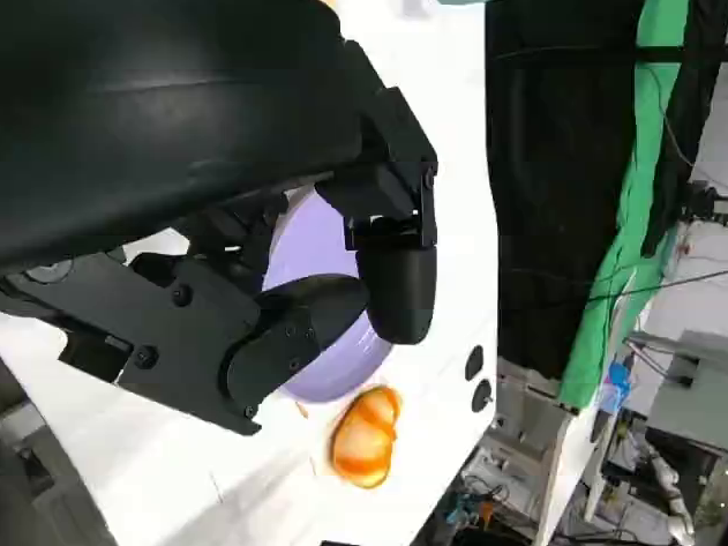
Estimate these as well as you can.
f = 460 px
If you measured straight from the surface at [234, 505] to the surface at [517, 133] with a ruler, what would you get, in centimeters? A rough figure will do.
Approximately 75 cm
Is the surface at [234, 505] nearer the camera than the surface at [517, 133], or is it the reverse?
The surface at [234, 505]
Given the surface at [51, 484] and the surface at [433, 390], return the one closer to the camera.
The surface at [433, 390]
